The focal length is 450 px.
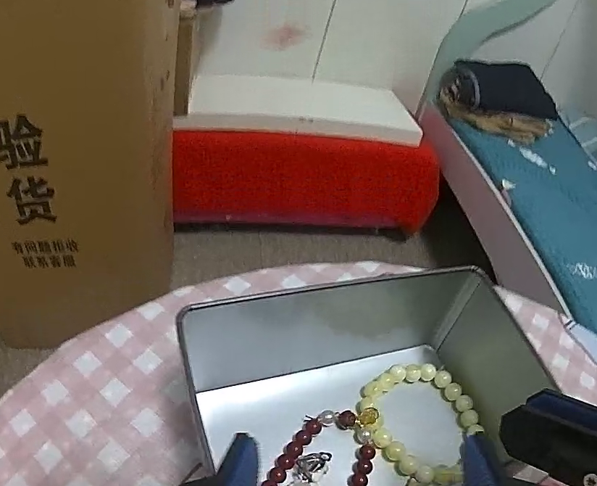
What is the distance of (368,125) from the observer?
1.196 m

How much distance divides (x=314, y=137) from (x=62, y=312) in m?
0.757

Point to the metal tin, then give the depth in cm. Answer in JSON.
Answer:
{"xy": [334, 308], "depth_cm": 19.4}

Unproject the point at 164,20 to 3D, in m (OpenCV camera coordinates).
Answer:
(-0.243, -0.397, 0.698)

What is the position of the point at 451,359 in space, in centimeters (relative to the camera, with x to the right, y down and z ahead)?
(8.5, 6.4, 23.3)

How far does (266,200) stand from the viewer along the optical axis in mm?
1270

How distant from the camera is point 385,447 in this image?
0.194 m

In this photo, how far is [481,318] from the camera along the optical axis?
8.10 inches

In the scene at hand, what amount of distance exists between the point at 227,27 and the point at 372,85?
0.516 metres

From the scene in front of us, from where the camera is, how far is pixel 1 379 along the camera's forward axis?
902 millimetres

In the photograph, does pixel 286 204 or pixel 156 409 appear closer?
pixel 156 409

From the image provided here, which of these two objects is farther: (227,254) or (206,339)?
(227,254)

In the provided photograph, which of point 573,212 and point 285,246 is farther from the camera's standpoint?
point 285,246

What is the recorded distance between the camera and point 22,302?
88.0cm

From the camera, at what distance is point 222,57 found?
1.319 m

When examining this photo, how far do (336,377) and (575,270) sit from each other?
2.708ft

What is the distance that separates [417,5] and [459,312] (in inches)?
52.42

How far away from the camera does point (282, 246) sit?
1.361 m
